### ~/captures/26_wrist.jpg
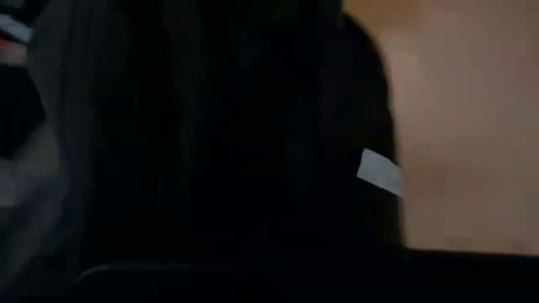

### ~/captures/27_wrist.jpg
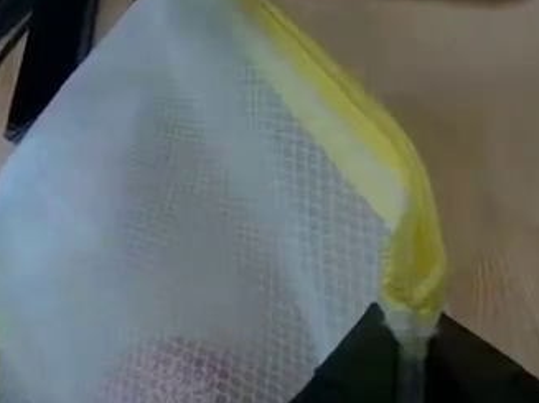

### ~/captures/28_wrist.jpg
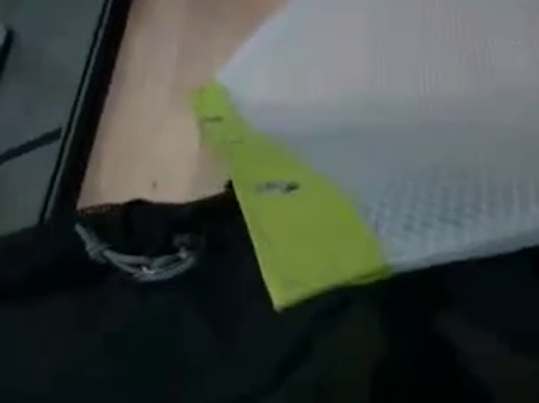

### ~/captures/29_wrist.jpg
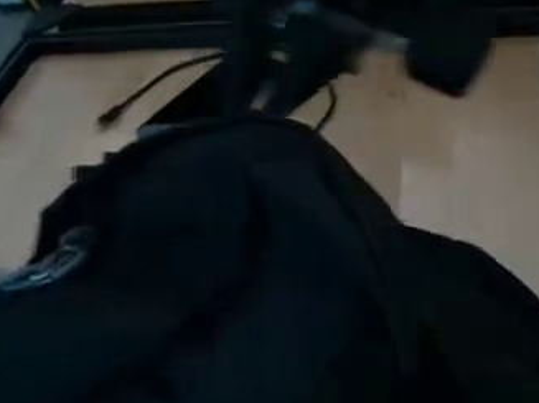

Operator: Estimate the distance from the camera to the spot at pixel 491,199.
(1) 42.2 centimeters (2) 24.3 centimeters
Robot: 1
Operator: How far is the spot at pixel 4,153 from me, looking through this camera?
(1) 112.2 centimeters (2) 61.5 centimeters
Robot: 2
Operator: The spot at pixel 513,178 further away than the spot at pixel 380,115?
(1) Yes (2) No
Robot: 2
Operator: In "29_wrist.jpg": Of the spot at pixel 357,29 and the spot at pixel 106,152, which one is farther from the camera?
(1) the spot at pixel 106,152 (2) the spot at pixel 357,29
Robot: 1
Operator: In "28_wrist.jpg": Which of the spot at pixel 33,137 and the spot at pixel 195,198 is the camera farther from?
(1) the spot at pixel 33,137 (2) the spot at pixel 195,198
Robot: 1
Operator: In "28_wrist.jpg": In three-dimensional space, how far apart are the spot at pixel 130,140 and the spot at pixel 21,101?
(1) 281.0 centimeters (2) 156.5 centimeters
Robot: 1
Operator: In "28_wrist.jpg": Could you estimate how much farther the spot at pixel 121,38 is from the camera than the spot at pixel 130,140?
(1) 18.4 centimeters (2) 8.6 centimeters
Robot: 2
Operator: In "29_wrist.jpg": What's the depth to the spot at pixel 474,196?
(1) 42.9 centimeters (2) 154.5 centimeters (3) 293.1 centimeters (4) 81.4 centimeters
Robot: 1
